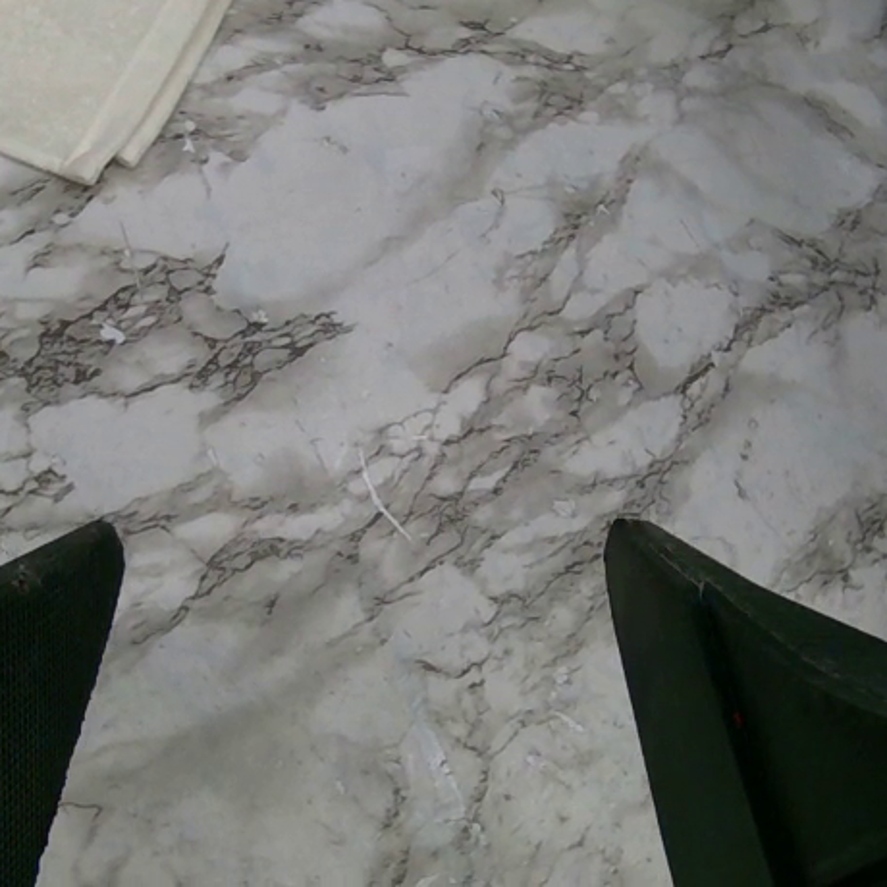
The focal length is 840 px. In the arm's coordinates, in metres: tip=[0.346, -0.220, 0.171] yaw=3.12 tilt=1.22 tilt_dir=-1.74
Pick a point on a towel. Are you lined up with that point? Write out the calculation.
Towel: at (39, 53)
Spot straight below the gripper: (207, 619)
Offset right in the image ≈ -0.077 m
Offset up in the image ≈ 0.203 m
Image right, in the arm's axes = (cos(yaw), sin(yaw)) = (cos(3.12), sin(3.12)) = (-1.000, 0.022)
Image up, in the arm's axes = (-sin(yaw), cos(yaw)) = (-0.022, -1.000)
Move = offset right × image right + offset up × image up = -0.077 × (-1.000, 0.022) + 0.203 × (-0.022, -1.000) = (0.073, -0.205) m
Target = tip + move = (0.346, -0.220) + (0.073, -0.205) = (0.419, -0.425) m
Distance to move = √(0.073² + (-0.205)²) = 0.218 m
Lined up (within 0.02 m)? 0.218 ≥ 0.02, so no
